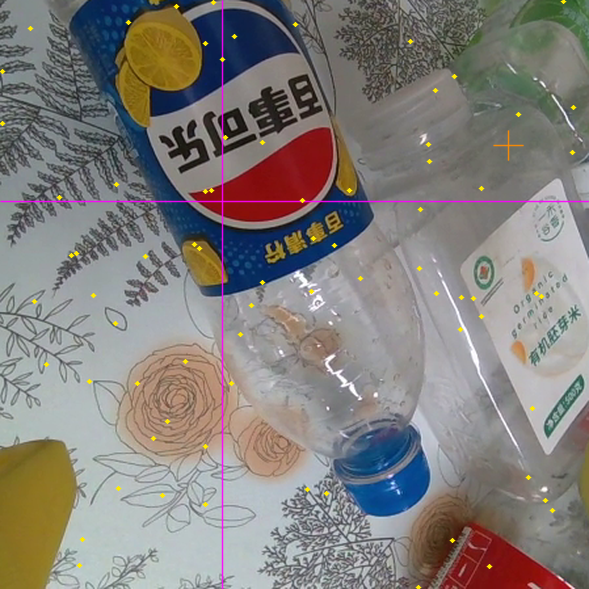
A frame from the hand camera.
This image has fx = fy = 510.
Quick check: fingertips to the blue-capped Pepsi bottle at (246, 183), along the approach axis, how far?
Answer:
5.2 cm.
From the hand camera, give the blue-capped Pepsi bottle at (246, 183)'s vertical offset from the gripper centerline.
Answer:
Up: 3.8 cm.
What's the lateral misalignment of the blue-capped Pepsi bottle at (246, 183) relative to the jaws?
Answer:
Left: 1.9 cm.
